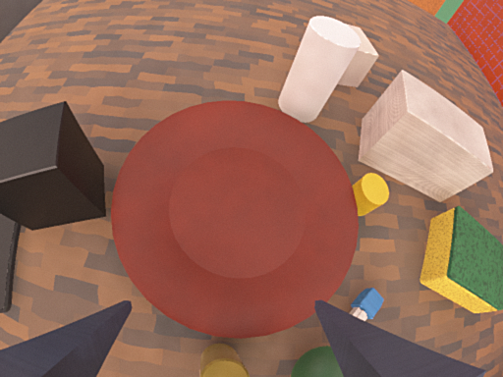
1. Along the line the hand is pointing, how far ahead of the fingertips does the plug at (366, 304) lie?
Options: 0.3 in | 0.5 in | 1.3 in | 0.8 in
1.3 in
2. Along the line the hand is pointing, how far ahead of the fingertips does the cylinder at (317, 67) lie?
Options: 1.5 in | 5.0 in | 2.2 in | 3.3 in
2.2 in
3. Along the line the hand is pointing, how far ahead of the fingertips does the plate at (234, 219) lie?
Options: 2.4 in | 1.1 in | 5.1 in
2.4 in
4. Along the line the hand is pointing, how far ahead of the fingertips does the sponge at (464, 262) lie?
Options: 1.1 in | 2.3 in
1.1 in
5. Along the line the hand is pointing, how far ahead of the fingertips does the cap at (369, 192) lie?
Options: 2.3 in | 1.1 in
2.3 in
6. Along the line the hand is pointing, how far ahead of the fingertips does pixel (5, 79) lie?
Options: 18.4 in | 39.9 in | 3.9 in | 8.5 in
3.9 in
